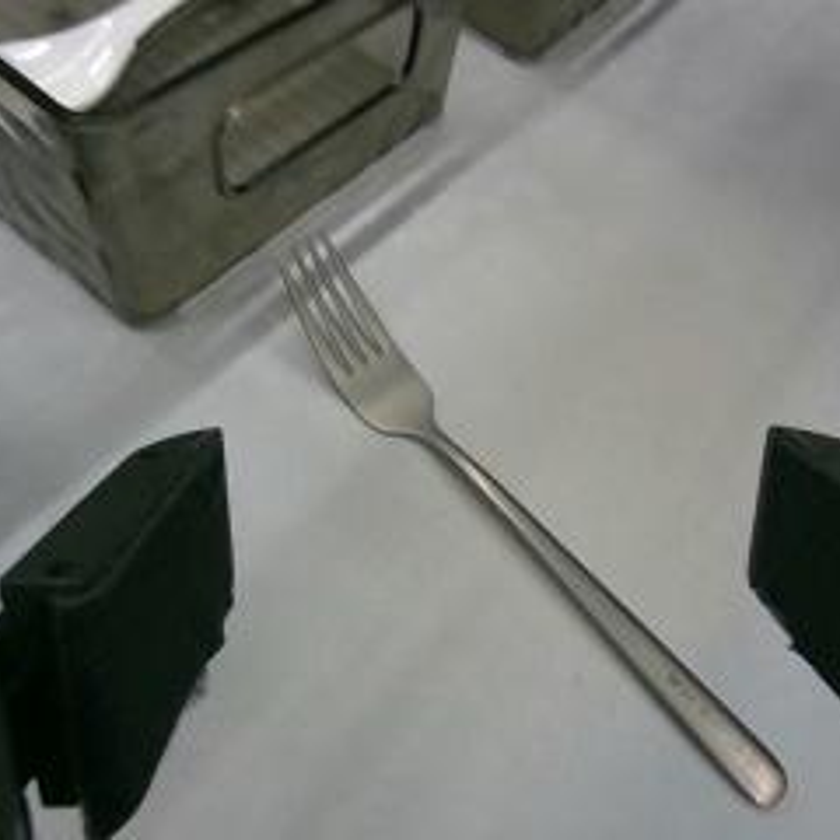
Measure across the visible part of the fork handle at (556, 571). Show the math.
Actual span ≈ 13.1 cm
Edges: (420, 436), (782, 797)
Apparent span = √((782 - 420)² + (797 - 436)²) = 511 px
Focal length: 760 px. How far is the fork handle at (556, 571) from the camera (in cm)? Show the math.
Depth = focal length × actual span / apparent span = 760 × 13.1 / 511 = 19.5 cm
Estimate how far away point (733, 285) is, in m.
0.272
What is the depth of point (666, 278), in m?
0.268
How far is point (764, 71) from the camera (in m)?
0.341
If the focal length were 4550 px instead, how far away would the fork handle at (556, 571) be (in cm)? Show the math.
Depth = focal length × actual span / apparent span = 4550 × 13.1 / 511 = 116.6 cm
